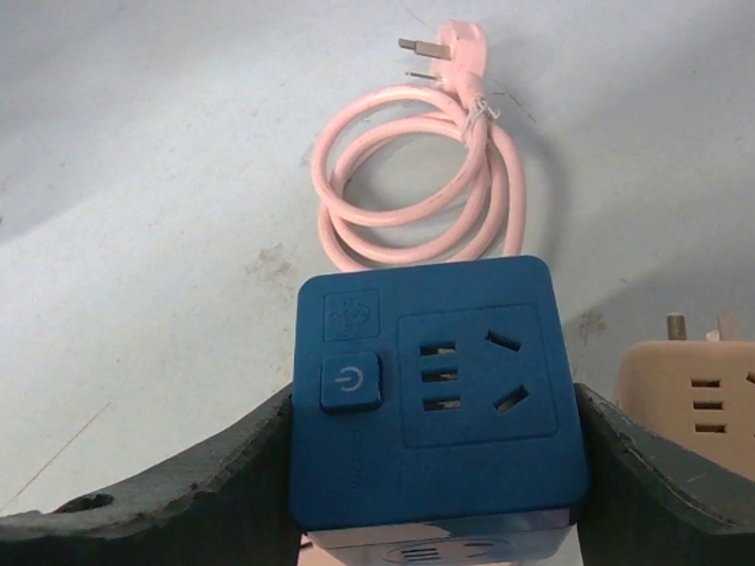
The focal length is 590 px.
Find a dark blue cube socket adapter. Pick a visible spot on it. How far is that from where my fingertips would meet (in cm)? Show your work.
Where the fingertips would meet: at (438, 399), depth ≈ 14.9 cm
Dark blue cube socket adapter: at (442, 475), depth ≈ 11.3 cm
Ahead = object depth - fingertip depth = 11.3 - 14.9 = -3.6 cm
Right of the fingertips ≈ 0.1 cm
Down from the fingertips ≈ 1.0 cm
Straight-line distance = √(ahead² + right² + down²) = √((-3.6)² + 0.1² + 1.0²) = 3.7 cm
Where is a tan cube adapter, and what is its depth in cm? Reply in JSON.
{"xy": [736, 397], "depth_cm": 15.8}
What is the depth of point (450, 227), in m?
0.259
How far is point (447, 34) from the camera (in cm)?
27.8
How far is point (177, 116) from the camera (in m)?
0.336
